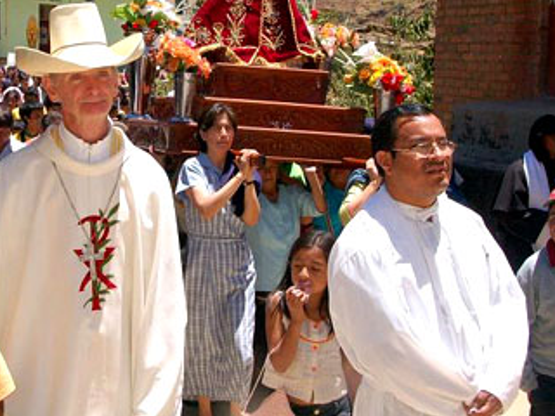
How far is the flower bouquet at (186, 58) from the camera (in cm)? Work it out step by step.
Edges: (154, 49), (211, 67)
Real size: about 39.5 cm
Size in pixels = sqrt((211 - 154)^2 + (67 - 49)^2) = 60 px
Focal length: about 880 px
Depth = focal length * real size / size in pixels = 880 * 39.5 / 60 = 579.3 cm
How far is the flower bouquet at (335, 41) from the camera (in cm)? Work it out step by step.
Edges: (315, 36), (359, 36)
Real size: about 31.9 cm
Size in pixels = 359 - 315 = 44 px
Depth = focal length * real size / size in pixels = 880 * 31.9 / 44 = 638.0 cm
